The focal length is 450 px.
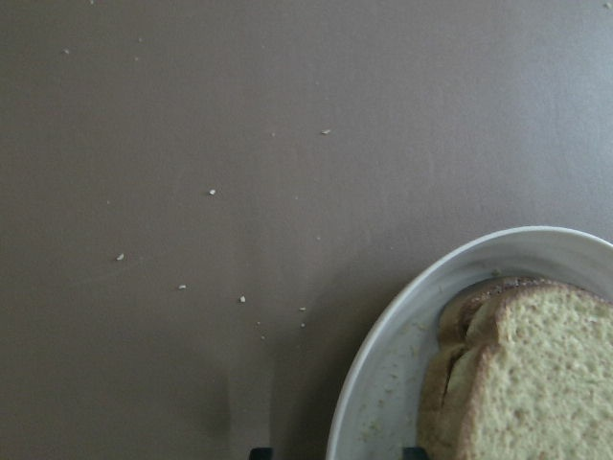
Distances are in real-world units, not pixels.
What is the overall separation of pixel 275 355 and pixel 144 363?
0.163 ft

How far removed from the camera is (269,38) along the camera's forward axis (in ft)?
0.626

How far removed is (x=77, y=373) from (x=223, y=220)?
0.076 m

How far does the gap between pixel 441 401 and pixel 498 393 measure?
0.82 inches

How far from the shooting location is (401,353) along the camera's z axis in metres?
0.172

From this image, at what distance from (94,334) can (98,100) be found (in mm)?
88

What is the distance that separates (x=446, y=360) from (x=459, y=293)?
0.027 meters

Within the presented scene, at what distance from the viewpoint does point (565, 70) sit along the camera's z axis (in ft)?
0.780

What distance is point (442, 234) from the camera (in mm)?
206

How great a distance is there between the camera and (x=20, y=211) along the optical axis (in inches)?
6.24

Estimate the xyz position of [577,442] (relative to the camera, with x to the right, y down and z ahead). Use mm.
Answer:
(100, 77, 163)

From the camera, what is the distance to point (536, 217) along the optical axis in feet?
0.726

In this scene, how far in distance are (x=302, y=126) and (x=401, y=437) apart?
0.131 meters

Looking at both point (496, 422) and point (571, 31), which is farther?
point (571, 31)

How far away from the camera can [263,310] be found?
179mm

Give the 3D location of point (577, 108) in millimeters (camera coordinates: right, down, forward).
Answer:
(144, -66, 237)

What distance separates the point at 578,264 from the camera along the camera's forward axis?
0.189m

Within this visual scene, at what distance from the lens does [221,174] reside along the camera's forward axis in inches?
7.05

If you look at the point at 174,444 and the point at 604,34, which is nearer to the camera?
the point at 174,444

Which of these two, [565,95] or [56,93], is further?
[565,95]

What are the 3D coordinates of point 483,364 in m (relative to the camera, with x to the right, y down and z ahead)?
(0.063, 0.047, 0.159)
